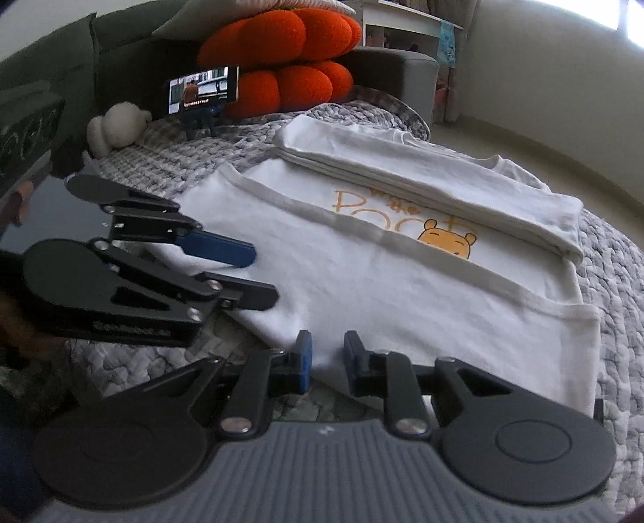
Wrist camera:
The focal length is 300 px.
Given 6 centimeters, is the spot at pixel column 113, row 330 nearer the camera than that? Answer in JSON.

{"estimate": false}

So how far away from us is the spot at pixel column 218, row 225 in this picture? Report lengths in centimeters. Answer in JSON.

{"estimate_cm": 24.1}

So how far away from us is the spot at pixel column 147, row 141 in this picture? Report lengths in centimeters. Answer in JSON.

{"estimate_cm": 51.2}

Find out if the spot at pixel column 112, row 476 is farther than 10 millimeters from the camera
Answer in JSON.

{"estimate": true}

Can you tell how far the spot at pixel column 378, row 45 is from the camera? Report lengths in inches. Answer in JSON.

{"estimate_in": 52.7}

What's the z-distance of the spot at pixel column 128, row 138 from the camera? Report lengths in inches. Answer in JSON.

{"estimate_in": 20.3}

